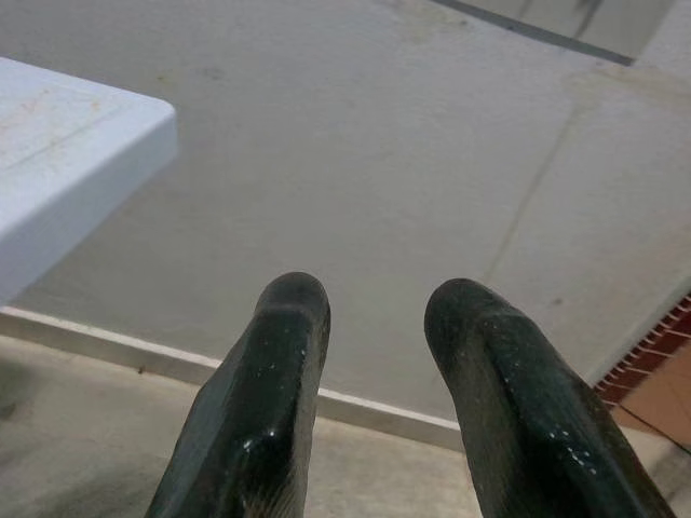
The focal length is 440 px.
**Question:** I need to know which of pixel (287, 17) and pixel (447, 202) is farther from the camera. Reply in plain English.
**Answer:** Farther: pixel (447, 202)

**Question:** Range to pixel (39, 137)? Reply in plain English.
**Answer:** Close to 31.4 cm.

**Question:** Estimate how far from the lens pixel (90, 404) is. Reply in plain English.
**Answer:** Depth: 92.9 cm.

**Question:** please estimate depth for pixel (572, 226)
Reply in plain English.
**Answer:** Roughly 65.7 cm from the viewpoint.

